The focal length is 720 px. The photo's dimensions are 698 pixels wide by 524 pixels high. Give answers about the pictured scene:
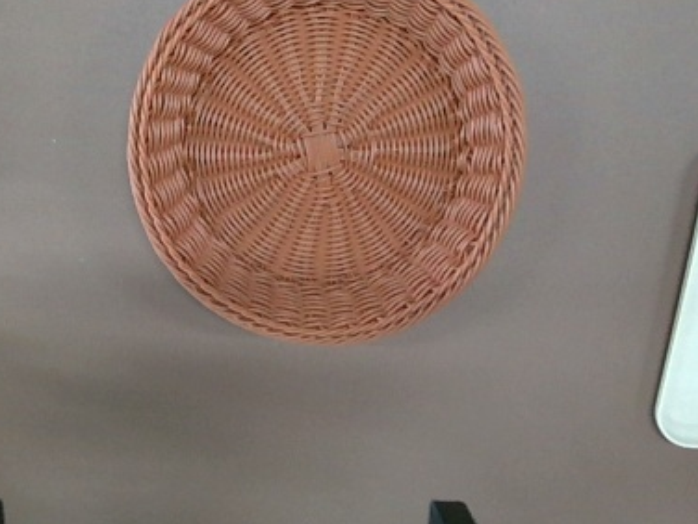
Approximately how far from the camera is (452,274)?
566 mm

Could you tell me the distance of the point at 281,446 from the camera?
639mm

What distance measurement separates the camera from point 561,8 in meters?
0.583

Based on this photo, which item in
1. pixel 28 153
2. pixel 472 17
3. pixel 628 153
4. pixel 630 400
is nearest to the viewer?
pixel 472 17

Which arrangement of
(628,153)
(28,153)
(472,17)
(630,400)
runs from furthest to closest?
(630,400) → (628,153) → (28,153) → (472,17)

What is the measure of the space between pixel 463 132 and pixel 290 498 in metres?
0.355

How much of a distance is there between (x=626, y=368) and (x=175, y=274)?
39.6 centimetres

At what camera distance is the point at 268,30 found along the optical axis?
555 mm

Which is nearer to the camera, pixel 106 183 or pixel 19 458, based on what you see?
pixel 106 183

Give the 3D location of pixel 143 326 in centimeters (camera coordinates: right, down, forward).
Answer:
(-17.7, 5.5, 60.7)

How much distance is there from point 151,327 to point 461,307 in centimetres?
26.6

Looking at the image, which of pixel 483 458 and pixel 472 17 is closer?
pixel 472 17

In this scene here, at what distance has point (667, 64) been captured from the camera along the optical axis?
598mm

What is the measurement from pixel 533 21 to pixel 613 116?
100 mm

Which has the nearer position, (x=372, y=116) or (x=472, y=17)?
(x=472, y=17)

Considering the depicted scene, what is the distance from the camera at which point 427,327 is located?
62.7 cm

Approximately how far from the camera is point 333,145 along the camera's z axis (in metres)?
0.576

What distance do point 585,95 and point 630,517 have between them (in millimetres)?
381

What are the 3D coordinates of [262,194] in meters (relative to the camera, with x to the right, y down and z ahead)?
(-0.071, -0.055, 0.580)

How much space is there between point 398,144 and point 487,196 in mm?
82

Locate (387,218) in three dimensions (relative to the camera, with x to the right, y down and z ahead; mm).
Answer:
(30, -35, 592)

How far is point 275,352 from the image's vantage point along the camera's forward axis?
0.620m

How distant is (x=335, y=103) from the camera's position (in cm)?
56.9
